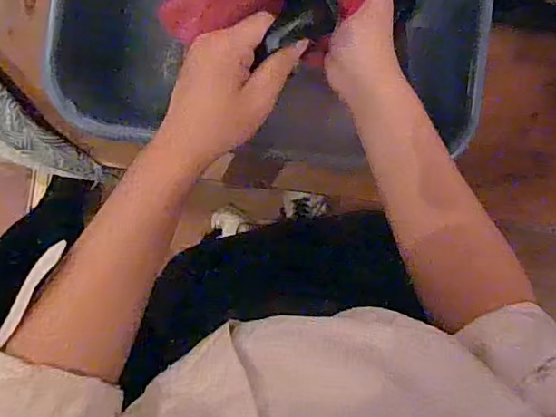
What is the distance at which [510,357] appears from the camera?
1.056 feet

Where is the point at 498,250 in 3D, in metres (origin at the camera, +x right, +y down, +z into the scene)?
(0.163, 0.030, 0.377)

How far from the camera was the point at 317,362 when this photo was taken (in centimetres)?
33.0

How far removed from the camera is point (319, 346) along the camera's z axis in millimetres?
341

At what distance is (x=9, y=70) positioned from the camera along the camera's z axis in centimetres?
58.1

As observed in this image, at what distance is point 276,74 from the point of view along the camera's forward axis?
35.7 cm

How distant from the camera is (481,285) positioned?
0.378 meters

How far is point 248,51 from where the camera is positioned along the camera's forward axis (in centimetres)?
35.0

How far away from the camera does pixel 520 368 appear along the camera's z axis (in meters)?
0.312

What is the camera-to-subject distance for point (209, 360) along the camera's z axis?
1.203 ft
